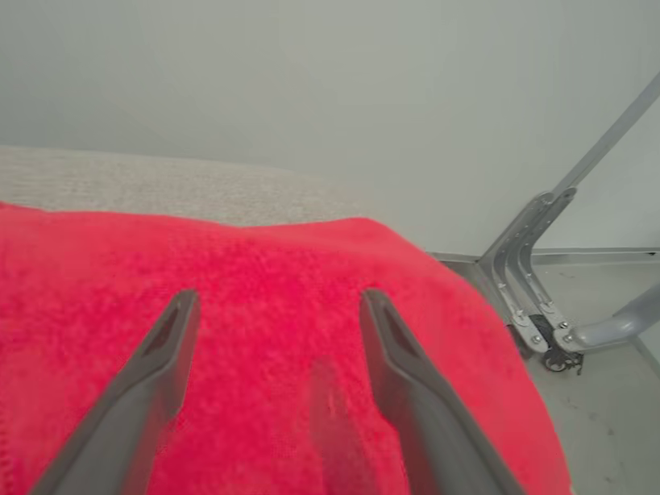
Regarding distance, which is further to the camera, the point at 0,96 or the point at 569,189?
the point at 569,189

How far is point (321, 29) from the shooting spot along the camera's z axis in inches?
17.80

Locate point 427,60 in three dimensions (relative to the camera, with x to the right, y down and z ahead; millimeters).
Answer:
(117, -229, 517)

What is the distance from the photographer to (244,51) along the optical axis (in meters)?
0.442

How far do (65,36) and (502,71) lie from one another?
0.521 meters

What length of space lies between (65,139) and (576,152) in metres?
0.773

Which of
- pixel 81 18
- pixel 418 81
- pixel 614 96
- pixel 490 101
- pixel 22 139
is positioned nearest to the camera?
pixel 81 18

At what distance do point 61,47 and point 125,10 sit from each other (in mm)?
78

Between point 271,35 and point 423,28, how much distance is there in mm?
179

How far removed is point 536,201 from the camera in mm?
779

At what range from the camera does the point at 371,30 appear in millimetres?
470

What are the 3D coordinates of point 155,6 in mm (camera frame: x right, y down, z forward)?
(-174, -241, 383)

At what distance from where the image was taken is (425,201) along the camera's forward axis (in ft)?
2.314

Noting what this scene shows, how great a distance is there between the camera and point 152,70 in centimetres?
42.3

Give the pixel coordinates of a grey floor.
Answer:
(624, 426)

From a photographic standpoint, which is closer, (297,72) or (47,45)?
(47,45)

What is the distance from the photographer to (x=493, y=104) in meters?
0.594

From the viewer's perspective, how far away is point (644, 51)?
60.0 centimetres
